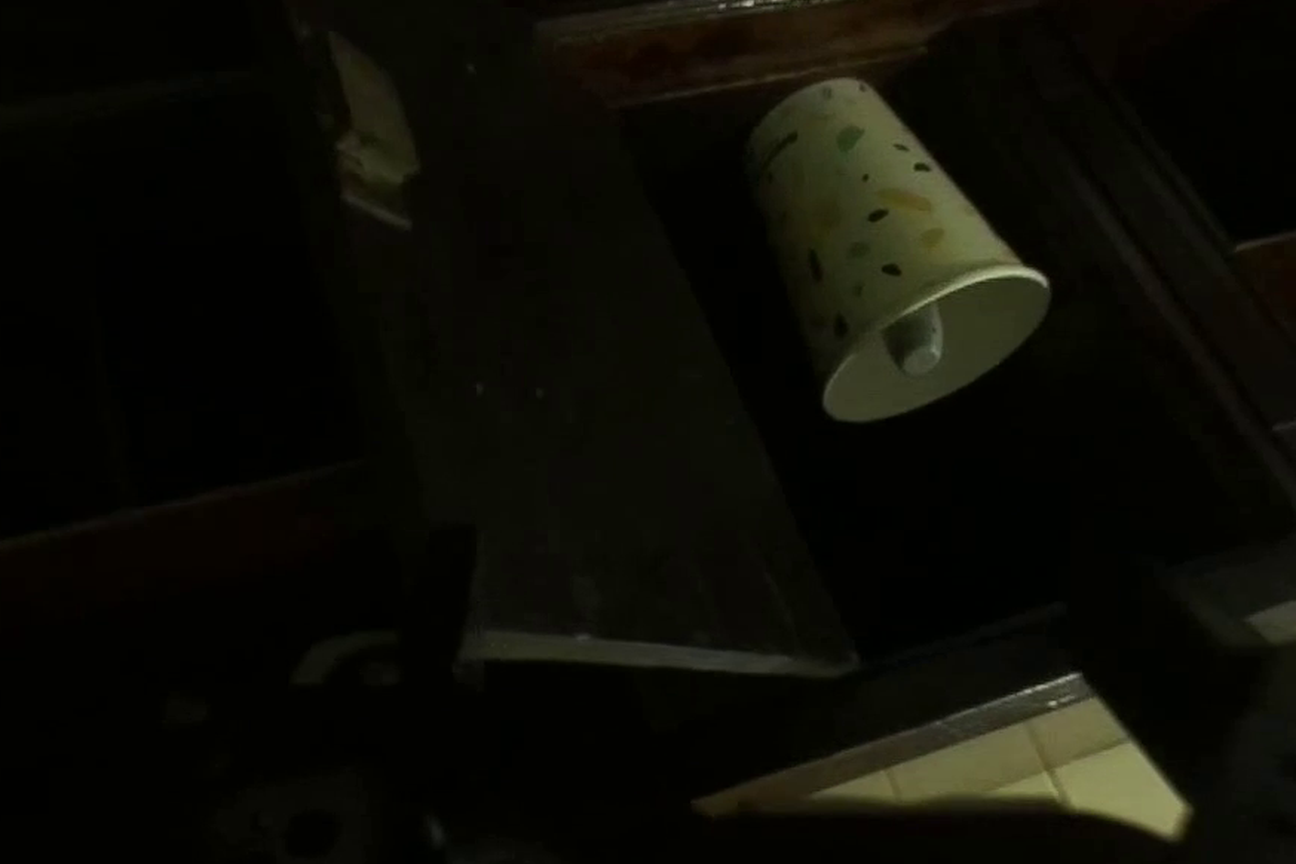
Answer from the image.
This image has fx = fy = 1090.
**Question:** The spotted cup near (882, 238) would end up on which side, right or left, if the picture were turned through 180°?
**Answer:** left

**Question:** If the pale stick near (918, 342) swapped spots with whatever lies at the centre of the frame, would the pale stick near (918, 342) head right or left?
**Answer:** left

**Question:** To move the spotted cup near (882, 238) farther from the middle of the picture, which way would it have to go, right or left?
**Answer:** right

